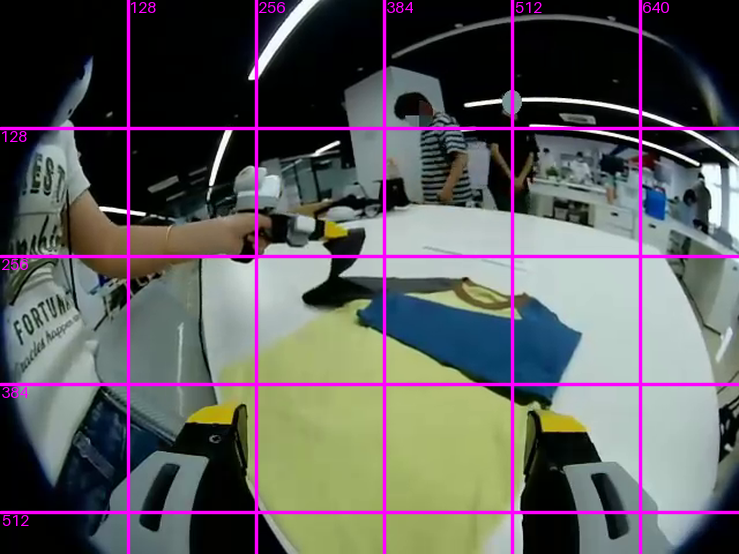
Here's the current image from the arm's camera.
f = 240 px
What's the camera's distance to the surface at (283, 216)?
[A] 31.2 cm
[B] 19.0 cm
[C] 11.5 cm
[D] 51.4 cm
A
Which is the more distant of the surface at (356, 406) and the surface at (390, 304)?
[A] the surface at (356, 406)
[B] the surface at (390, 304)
B
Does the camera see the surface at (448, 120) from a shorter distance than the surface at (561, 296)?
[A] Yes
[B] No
B
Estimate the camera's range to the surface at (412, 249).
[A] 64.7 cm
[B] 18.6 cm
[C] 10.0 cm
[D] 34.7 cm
A
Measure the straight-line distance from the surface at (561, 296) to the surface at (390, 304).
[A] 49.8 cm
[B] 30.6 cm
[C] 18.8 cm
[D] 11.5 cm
B
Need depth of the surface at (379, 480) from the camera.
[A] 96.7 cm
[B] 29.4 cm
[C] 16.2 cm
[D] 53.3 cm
C
